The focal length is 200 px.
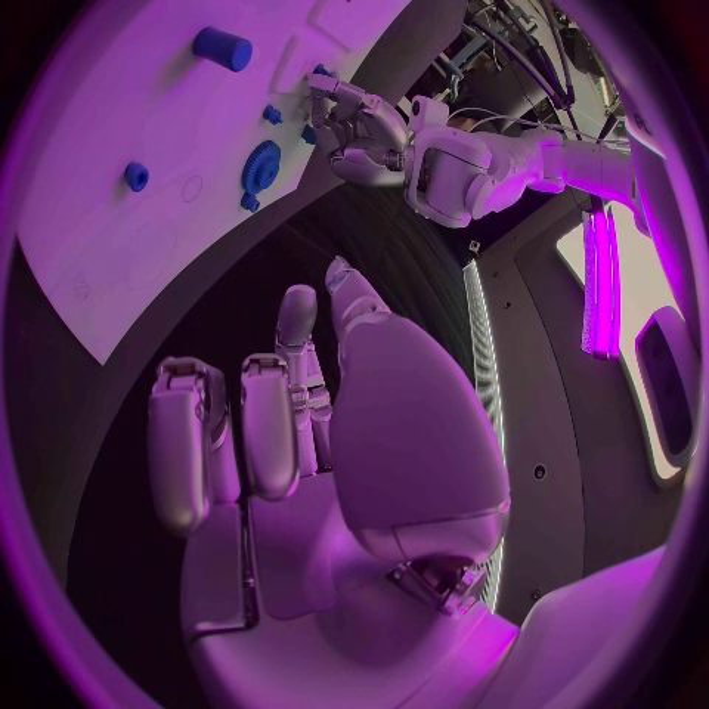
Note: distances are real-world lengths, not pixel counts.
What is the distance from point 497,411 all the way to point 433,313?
826 millimetres

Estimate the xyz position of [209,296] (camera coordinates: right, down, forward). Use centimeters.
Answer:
(-25.0, -8.4, 29.9)

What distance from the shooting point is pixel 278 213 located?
14.77 inches

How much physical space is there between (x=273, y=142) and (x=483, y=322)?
7.366ft

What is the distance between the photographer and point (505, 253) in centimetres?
195.9

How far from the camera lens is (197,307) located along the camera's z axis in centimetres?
27.8

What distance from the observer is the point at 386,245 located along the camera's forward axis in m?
1.257

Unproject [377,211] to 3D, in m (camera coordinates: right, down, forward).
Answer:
(0.217, -0.872, 1.367)

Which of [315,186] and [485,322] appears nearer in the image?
[315,186]

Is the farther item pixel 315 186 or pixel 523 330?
pixel 523 330

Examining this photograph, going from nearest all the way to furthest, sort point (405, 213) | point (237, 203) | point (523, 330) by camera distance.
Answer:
point (237, 203) < point (523, 330) < point (405, 213)

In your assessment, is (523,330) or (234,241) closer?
(234,241)

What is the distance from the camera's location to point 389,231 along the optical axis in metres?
1.377

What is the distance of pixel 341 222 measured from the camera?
3.300 feet

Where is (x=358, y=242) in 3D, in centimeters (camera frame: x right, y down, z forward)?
(5.1, -49.9, 104.6)

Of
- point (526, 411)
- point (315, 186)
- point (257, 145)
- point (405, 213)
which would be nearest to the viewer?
point (257, 145)

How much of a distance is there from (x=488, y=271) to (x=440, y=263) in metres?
0.790

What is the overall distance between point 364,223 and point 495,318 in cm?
157.6

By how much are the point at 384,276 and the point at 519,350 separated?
1349 millimetres

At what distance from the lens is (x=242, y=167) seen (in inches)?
6.74

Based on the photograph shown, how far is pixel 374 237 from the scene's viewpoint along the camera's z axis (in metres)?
1.197

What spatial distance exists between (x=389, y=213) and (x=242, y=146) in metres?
1.635

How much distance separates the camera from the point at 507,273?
5.977ft
